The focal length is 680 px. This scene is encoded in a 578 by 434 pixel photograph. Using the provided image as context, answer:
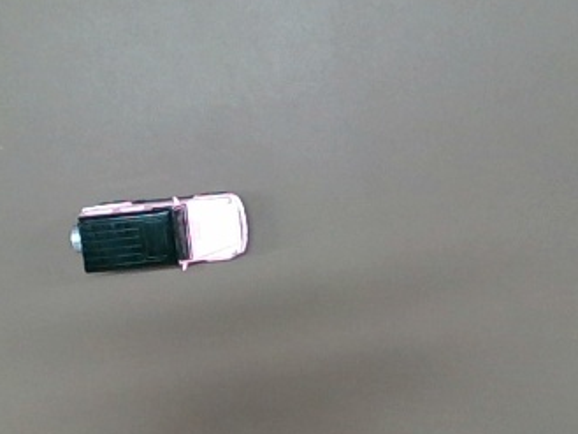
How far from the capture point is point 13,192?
537 mm

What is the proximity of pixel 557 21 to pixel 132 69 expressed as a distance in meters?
0.33

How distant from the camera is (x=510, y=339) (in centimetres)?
55.8

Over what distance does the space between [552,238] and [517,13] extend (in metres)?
0.18

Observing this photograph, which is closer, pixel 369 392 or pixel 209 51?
pixel 209 51

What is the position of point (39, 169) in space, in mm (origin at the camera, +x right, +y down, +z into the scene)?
(-196, -37, 535)

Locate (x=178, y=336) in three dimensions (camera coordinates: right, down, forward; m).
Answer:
(-0.091, 0.098, 0.553)

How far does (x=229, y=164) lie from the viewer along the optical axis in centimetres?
53.8

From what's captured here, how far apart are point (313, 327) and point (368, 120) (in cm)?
17.1

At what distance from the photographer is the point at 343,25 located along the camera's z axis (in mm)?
526

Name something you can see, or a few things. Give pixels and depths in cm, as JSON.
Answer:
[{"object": "jeep", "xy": [162, 236], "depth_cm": 49.7}]

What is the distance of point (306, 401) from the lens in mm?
561

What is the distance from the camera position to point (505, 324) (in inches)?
21.91

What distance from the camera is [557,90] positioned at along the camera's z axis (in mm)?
535

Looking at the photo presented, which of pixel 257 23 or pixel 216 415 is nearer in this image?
pixel 257 23

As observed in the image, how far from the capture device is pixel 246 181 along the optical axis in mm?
540

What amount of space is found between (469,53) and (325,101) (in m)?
0.12
